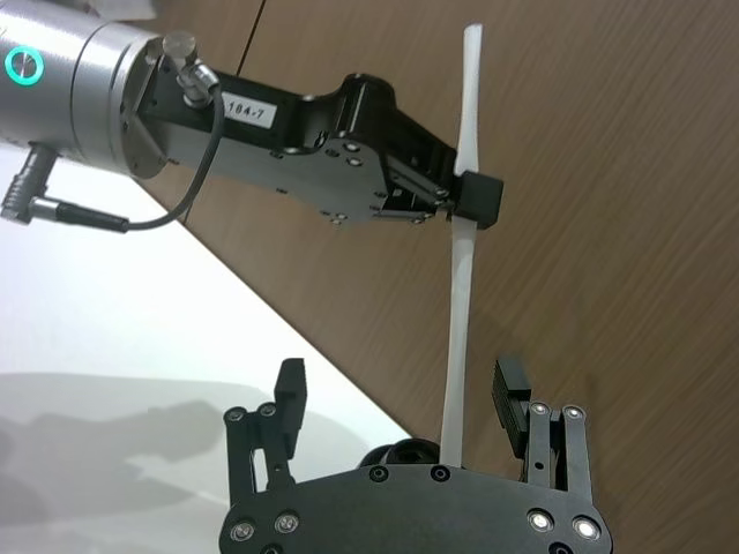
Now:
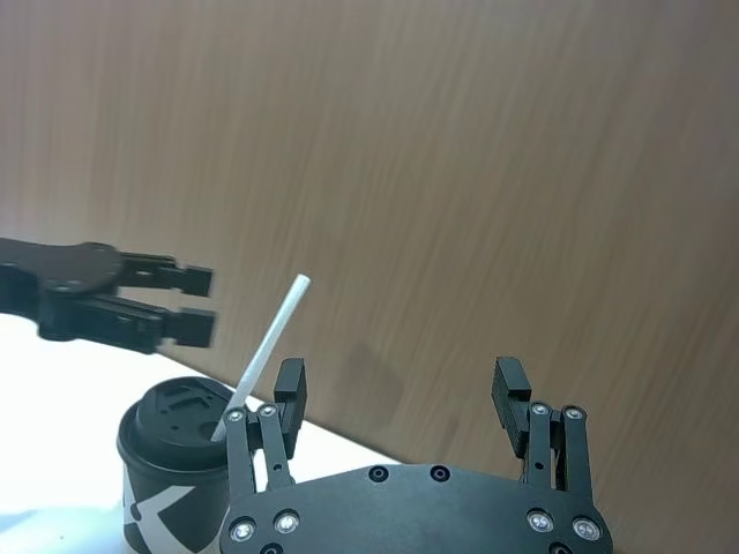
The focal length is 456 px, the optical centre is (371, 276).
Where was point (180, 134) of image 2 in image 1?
hidden
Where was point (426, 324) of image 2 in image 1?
[675, 423]
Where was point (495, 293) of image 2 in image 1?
out of view
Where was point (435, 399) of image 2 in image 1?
[666, 519]
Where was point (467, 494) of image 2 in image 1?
on the gripper
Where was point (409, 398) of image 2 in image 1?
[626, 506]
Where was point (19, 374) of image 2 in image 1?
[208, 368]
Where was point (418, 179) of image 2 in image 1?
[708, 241]
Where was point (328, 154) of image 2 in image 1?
[584, 191]
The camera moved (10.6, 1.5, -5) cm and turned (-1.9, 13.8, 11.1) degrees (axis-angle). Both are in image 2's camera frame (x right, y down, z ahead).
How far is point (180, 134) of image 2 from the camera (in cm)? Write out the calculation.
In image 1: hidden, so can't triangulate
Depth ≈ 48.6 cm
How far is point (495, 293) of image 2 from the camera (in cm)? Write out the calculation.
In image 1: out of view, so can't triangulate
Depth ≈ 41.7 cm
